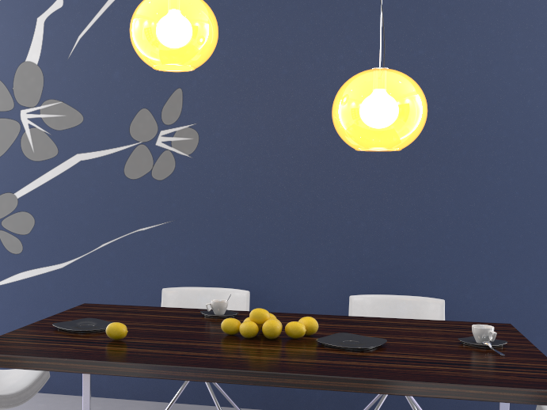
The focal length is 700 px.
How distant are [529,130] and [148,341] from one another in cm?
262

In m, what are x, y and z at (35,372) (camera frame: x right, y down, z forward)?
(-1.11, 0.78, 3.19)

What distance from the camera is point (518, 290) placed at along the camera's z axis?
4152 mm

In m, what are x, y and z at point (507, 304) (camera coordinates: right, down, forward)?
(1.35, 0.58, 4.16)

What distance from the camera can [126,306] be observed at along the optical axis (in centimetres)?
342

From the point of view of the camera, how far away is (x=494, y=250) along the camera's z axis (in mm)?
4167

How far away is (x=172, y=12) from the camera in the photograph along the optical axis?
267 cm

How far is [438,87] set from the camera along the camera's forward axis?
420 cm

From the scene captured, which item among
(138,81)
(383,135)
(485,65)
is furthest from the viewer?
(138,81)

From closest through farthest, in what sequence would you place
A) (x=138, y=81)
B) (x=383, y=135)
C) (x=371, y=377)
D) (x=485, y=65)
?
(x=371, y=377)
(x=383, y=135)
(x=485, y=65)
(x=138, y=81)

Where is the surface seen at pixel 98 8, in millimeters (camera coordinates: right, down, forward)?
(-1122, -1261, 4465)

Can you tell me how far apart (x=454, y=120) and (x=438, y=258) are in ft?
2.66

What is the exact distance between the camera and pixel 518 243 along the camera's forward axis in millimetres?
4149

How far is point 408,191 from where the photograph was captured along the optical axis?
4.23 metres

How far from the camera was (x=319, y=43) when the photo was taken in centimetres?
428

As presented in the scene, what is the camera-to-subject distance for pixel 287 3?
170 inches

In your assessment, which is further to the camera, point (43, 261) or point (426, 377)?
point (43, 261)

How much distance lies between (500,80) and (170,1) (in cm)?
224

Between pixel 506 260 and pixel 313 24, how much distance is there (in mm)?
1791

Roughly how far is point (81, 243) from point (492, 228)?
2.55 m

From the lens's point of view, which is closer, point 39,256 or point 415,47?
point 415,47

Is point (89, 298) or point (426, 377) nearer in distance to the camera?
point (426, 377)

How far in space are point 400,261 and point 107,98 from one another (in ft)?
6.91
